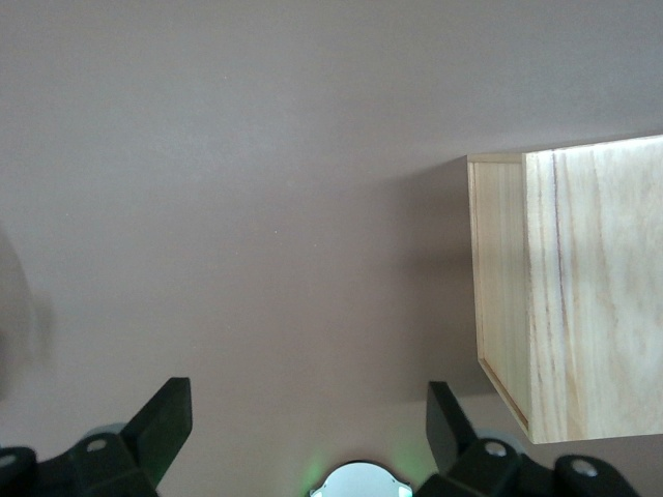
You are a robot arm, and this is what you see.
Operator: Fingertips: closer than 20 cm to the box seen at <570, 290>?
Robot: Nope.
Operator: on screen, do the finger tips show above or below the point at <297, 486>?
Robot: Above.
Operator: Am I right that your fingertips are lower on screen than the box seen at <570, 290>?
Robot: Yep.
